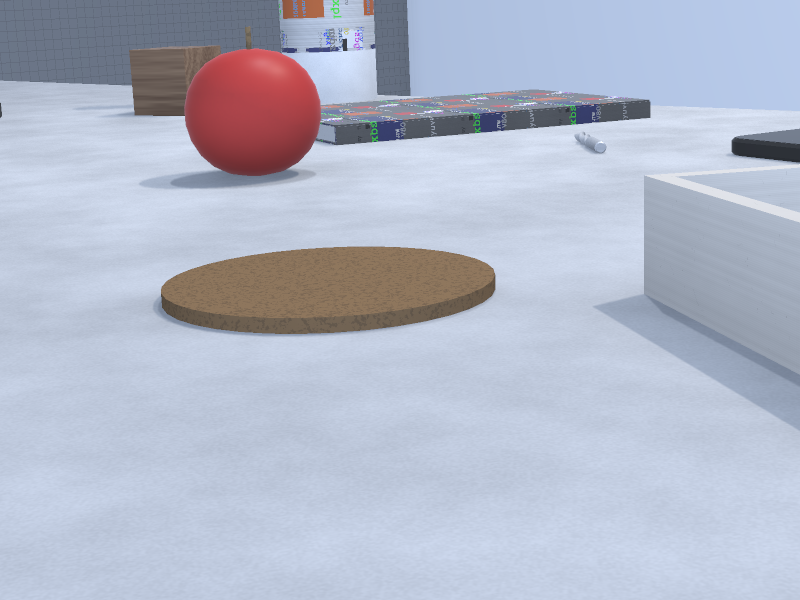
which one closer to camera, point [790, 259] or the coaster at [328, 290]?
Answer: point [790, 259]
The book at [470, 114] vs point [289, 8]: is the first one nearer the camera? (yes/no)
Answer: yes
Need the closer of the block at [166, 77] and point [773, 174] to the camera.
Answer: point [773, 174]
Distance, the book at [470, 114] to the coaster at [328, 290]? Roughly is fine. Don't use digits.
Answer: forty-three centimetres
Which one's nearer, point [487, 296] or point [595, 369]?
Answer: point [595, 369]
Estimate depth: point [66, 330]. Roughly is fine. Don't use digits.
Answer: thirty-three centimetres
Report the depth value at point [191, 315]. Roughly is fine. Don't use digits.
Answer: thirty-three centimetres
